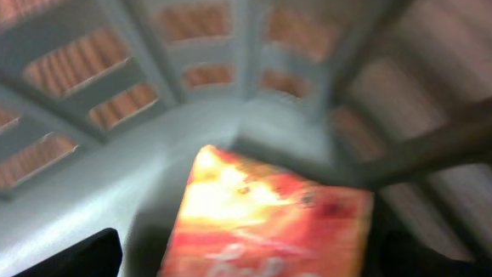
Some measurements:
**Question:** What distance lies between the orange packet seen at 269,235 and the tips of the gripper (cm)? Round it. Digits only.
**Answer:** 2

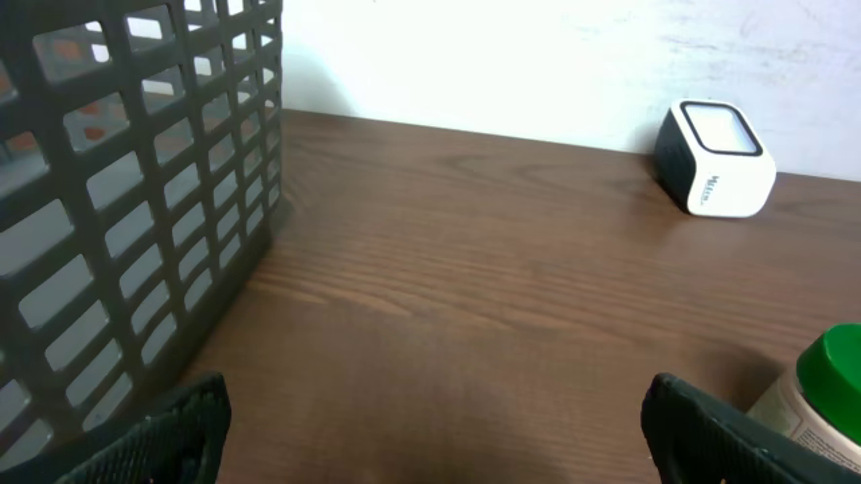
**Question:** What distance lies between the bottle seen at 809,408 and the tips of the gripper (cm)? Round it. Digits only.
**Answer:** 21

